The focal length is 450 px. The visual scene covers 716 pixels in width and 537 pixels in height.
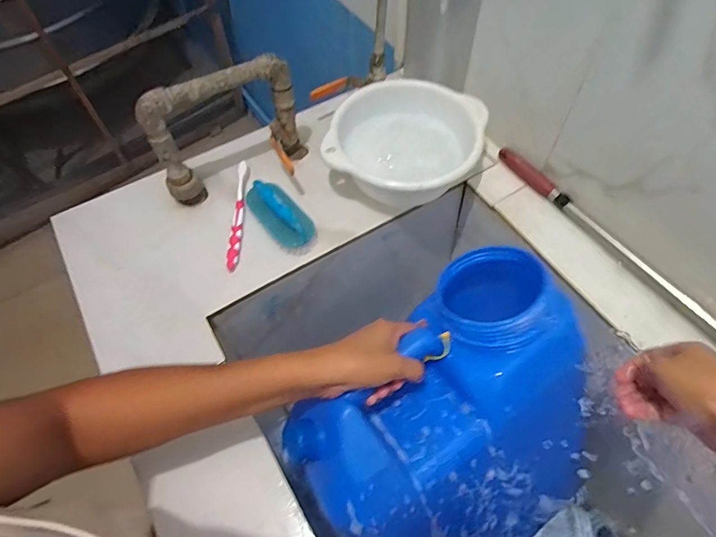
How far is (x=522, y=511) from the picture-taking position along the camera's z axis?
0.53m

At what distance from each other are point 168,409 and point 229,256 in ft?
0.84

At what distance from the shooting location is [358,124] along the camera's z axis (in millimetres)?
656

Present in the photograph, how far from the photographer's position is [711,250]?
0.46m

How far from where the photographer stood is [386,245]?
0.66m

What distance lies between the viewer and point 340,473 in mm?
412

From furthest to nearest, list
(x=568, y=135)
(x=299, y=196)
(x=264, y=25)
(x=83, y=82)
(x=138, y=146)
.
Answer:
1. (x=138, y=146)
2. (x=83, y=82)
3. (x=264, y=25)
4. (x=299, y=196)
5. (x=568, y=135)

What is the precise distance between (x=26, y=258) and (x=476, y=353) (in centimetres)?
174.6

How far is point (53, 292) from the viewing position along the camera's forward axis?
1604 millimetres

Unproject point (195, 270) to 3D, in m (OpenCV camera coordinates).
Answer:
(-0.217, 0.003, 0.596)

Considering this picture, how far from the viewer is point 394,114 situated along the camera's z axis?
656 millimetres

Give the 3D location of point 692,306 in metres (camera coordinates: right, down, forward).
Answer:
(0.370, 0.043, 0.495)

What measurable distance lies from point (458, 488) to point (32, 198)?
1.92 meters

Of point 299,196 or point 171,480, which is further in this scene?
point 299,196

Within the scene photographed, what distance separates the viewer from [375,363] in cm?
39.7

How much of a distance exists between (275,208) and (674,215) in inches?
18.02

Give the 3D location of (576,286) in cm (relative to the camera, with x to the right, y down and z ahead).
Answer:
(27.8, 2.3, 56.6)

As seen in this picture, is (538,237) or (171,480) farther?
(538,237)

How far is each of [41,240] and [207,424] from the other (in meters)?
1.61

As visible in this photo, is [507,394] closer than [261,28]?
Yes

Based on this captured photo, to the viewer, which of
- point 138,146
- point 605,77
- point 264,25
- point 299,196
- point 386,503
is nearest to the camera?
point 386,503

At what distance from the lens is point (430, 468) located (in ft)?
1.38

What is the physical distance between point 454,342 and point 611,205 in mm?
279
